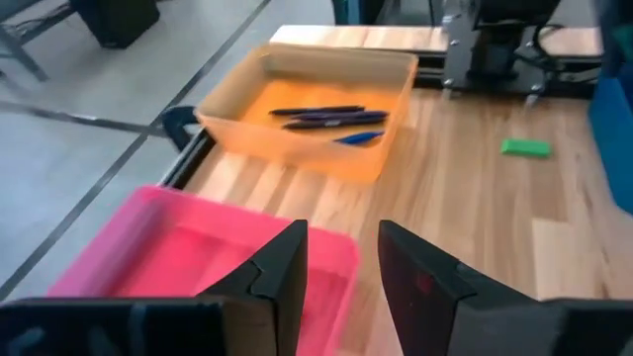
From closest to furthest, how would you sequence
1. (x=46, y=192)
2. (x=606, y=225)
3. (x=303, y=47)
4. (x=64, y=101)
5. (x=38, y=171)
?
(x=606, y=225)
(x=303, y=47)
(x=46, y=192)
(x=38, y=171)
(x=64, y=101)

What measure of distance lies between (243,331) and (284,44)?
0.535 m

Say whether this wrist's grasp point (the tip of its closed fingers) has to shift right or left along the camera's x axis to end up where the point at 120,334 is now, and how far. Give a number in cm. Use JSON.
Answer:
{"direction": "left", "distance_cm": 3.2}

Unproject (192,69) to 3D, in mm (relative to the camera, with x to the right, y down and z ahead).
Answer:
(-992, -873, 2503)

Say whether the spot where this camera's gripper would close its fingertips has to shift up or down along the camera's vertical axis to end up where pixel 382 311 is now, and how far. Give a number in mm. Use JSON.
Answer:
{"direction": "down", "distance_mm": 101}

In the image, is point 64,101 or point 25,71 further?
point 25,71

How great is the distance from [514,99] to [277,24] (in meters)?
2.670

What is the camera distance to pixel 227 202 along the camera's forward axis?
0.401 m

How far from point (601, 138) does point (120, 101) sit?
2769 mm

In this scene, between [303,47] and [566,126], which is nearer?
[566,126]

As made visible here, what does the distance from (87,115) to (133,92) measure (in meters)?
0.354

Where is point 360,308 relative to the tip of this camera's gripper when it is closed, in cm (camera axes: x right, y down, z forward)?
(2.9, 9.9, 18.8)

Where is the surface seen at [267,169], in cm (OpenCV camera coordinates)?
(-6.8, -1.5, 42.5)

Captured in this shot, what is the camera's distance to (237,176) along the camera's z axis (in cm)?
42.5

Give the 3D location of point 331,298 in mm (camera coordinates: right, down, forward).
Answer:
(13, 112, 307)

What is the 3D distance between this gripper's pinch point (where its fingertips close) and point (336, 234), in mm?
165

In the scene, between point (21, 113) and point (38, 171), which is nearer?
point (38, 171)

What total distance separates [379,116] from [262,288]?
0.414 metres

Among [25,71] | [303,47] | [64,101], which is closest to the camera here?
[303,47]

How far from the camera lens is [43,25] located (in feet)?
10.279

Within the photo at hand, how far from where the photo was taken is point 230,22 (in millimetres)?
2912

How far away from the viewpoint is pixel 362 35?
1.980ft

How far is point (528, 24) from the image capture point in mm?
383

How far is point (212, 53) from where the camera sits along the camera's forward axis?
8.567 ft

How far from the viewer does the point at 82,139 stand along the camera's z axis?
216.2cm

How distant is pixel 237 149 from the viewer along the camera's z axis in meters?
0.447

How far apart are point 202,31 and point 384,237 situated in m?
3.318
